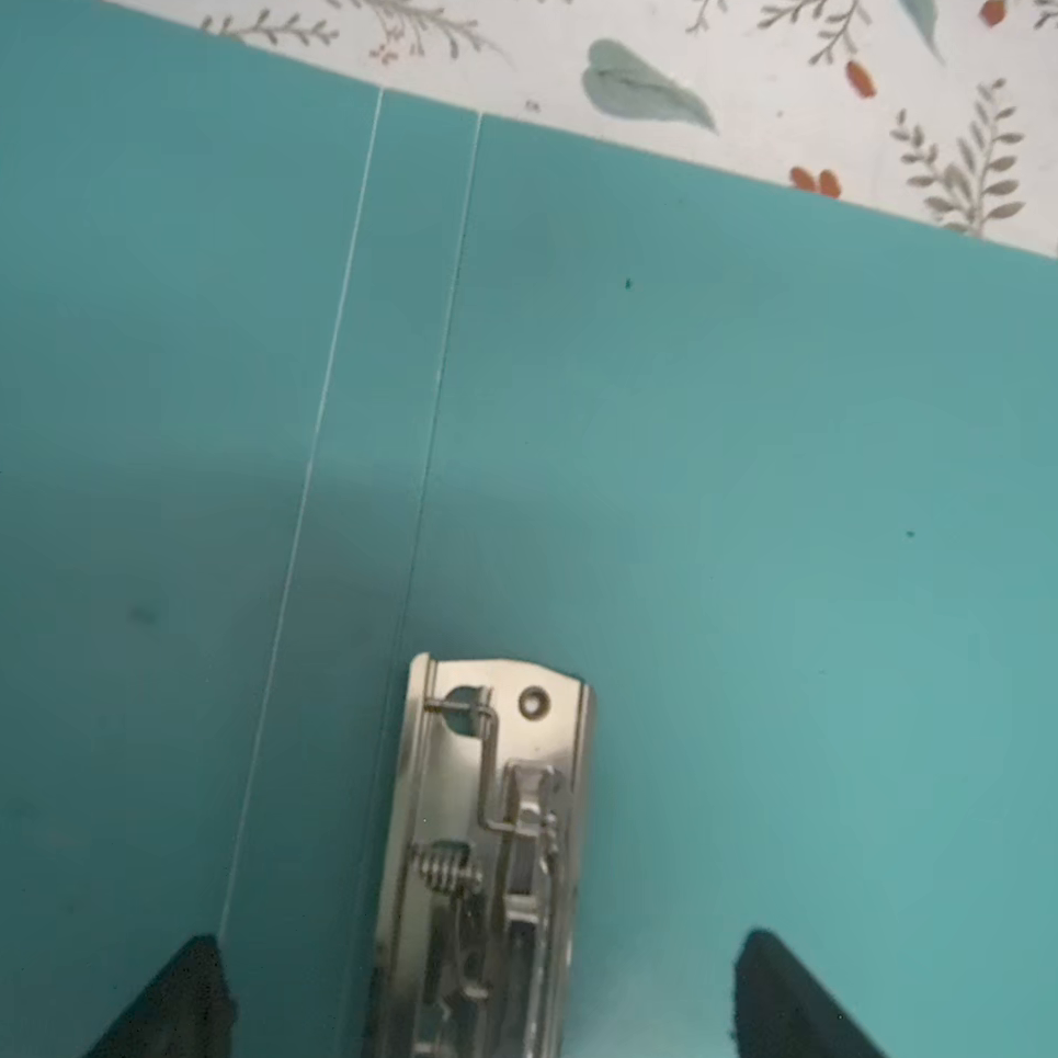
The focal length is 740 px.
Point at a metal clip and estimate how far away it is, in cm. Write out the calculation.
Location: (488, 808)
Opposite edges: (376, 929), (569, 953)
Apparent span = sqrt((569 - 376)^2 + (953 - 929)^2) = 194 px
Actual span: about 3.3 cm
Distance = focal length * actual span / apparent span = 740 * 3.3 / 194 = 12.6 cm
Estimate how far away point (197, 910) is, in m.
0.116
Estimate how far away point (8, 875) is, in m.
0.113
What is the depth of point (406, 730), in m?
0.126
